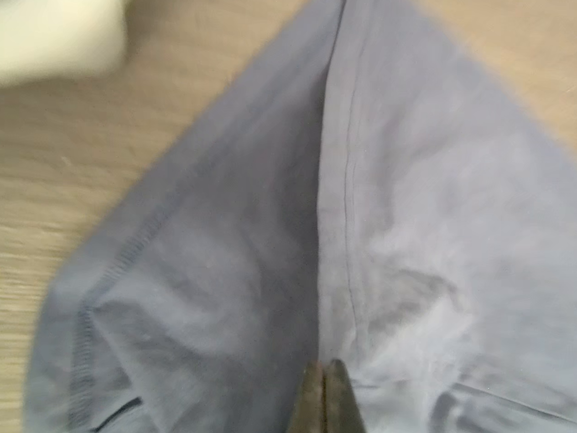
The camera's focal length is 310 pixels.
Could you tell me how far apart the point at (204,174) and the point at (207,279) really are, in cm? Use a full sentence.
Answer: The distance of the point at (204,174) from the point at (207,279) is about 5.4 centimeters.
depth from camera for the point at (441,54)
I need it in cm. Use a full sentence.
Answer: Seen from the camera, the point at (441,54) lies at a depth of 18.5 centimeters.
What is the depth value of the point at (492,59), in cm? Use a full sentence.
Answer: The point at (492,59) sits 19.1 centimeters from the camera.
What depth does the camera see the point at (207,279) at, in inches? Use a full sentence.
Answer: The point at (207,279) appears at a camera distance of 6.9 inches.
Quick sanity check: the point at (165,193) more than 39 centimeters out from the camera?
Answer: No.
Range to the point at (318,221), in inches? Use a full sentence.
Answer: Looking through the camera, the point at (318,221) is about 6.9 inches away.
